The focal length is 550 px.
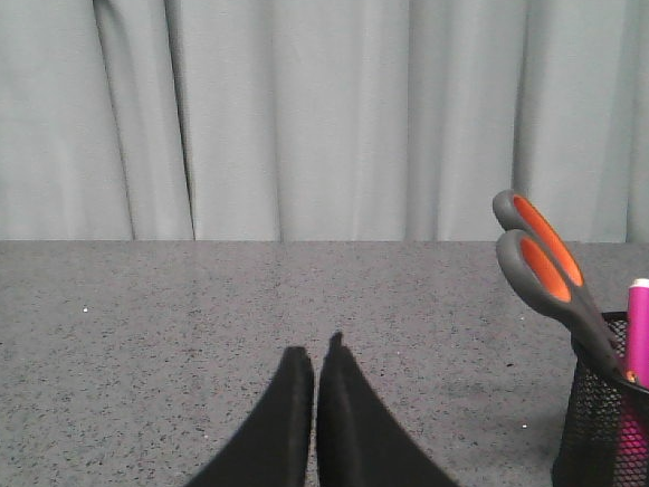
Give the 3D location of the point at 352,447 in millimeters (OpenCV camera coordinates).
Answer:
(4, 28, 77)

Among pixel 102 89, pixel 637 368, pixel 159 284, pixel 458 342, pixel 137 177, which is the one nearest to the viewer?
pixel 637 368

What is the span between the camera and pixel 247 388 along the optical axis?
40.7 centimetres

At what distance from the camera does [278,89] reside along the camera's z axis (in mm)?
634

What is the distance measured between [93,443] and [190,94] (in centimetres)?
38.6

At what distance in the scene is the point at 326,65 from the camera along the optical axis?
61.9 centimetres

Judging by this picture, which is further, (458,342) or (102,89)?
(102,89)

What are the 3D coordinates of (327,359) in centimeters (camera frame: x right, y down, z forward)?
(0.1, 2.2, 10.5)

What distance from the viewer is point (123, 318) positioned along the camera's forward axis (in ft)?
1.622

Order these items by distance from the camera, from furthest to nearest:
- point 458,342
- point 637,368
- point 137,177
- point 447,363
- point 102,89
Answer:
point 137,177 > point 102,89 > point 458,342 > point 447,363 > point 637,368

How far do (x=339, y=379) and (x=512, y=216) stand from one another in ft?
0.728

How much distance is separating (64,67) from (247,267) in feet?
0.955

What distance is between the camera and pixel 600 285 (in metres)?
0.592

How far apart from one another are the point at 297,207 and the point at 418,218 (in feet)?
0.506

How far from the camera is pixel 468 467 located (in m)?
0.343

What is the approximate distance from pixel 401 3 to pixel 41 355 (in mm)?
487

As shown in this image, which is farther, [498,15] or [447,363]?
[498,15]

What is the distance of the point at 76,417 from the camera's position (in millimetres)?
373

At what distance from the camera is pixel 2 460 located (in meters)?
0.335

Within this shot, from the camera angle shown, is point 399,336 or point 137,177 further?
point 137,177

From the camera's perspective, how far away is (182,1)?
57.1cm

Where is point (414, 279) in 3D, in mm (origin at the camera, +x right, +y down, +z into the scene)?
(96, 39, 589)

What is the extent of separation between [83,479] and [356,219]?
43.5 cm
